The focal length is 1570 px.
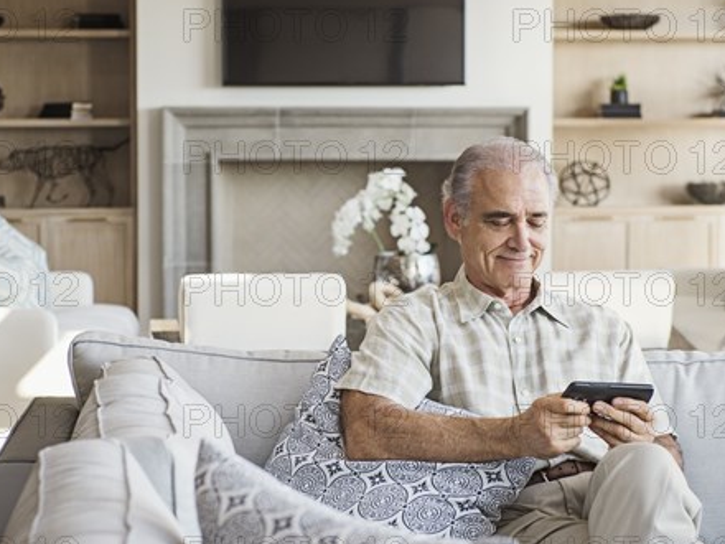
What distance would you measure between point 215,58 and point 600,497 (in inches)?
230

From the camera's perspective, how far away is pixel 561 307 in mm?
2818

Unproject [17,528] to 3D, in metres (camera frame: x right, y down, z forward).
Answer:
(-0.38, 0.28, 1.71)

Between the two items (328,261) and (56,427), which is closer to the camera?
(56,427)

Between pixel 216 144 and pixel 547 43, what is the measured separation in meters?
1.73

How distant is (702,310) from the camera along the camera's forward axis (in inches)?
249

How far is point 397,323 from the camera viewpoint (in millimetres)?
2739

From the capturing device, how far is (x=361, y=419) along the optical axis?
2.57 meters

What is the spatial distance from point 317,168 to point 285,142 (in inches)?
13.5

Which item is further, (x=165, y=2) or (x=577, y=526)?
(x=165, y=2)

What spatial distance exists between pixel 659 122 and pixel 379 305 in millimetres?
3243

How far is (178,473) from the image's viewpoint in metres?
2.02

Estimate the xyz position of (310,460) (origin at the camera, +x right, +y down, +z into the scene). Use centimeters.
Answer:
(-8, 30, 252)

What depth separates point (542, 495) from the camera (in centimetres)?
254

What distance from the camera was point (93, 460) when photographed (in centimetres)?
181

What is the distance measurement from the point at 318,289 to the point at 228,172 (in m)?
3.92

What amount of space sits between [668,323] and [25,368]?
7.36 feet

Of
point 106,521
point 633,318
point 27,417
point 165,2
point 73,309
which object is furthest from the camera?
point 165,2

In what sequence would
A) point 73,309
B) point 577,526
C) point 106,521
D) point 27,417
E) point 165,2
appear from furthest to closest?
point 165,2, point 73,309, point 27,417, point 577,526, point 106,521

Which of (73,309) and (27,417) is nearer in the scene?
(27,417)

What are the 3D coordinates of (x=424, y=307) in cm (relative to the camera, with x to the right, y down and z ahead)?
(11, 6, 279)

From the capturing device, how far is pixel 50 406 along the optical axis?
2.84m

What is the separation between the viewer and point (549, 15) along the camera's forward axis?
7794 millimetres
